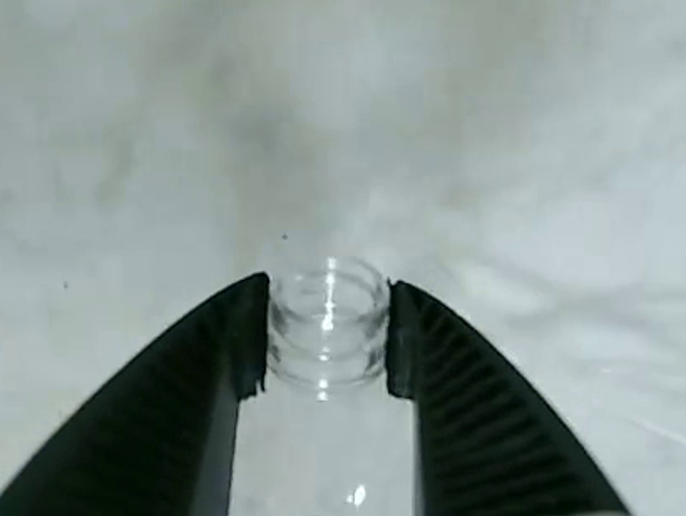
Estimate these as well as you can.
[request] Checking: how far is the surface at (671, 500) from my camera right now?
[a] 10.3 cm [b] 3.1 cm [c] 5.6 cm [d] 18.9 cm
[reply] d
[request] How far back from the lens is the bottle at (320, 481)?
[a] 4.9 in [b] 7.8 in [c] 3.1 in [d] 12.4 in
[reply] b
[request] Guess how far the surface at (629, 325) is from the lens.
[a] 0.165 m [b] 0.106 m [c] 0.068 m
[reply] a
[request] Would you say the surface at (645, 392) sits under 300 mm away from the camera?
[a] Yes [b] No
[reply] a
